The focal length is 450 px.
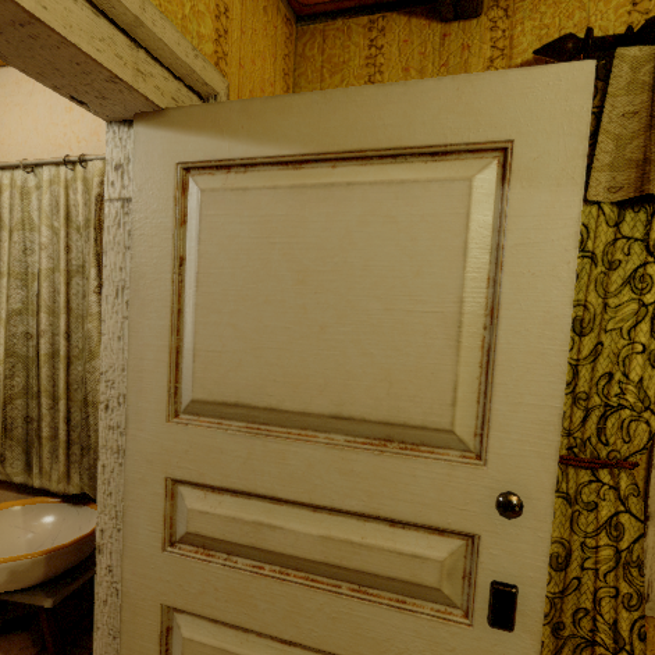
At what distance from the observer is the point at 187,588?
3.87ft

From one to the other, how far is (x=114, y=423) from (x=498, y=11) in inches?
79.8

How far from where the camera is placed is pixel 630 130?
1486 millimetres

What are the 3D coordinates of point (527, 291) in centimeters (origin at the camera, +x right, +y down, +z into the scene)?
(42, -7, 93)

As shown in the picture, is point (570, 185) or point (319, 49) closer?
point (570, 185)

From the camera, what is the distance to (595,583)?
149 cm

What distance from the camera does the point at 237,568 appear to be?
3.73 feet

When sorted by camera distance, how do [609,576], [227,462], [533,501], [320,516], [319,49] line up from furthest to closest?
1. [319,49]
2. [609,576]
3. [227,462]
4. [320,516]
5. [533,501]

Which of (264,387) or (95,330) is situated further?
(95,330)

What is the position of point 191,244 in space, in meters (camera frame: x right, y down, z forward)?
(-0.36, -0.22, 1.22)

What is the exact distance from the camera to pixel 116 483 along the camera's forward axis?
1305 millimetres

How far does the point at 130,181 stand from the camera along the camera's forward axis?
131 cm

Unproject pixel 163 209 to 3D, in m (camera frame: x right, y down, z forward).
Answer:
(-0.44, -0.31, 1.23)

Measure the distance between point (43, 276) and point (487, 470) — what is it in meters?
2.40

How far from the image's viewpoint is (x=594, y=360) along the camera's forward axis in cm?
154

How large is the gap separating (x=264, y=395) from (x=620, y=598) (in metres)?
1.46

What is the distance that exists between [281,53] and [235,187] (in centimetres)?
111

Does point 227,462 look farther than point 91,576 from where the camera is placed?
No

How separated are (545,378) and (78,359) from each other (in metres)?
2.26

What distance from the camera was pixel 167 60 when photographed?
1227 millimetres

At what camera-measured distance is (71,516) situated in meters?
2.36

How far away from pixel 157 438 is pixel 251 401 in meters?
0.31

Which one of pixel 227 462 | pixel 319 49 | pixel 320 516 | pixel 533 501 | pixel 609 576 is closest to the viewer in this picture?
pixel 533 501
